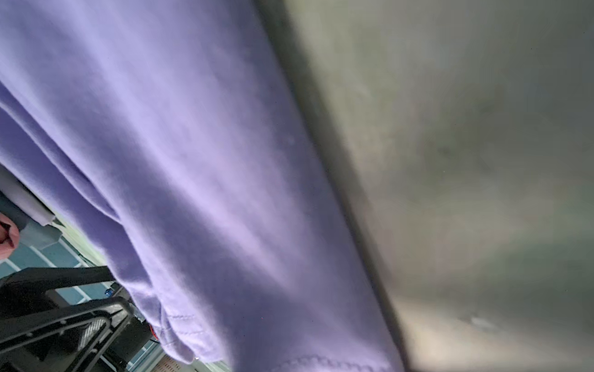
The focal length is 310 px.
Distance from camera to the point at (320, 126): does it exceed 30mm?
yes
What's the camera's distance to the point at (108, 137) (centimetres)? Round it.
Depth: 7cm.
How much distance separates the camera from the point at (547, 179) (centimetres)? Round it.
It's 3cm away.
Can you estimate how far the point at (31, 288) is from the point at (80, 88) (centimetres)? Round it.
Best guess: 20cm.
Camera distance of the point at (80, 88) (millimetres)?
Around 67mm.
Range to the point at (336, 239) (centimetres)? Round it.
Roughly 6cm from the viewpoint.
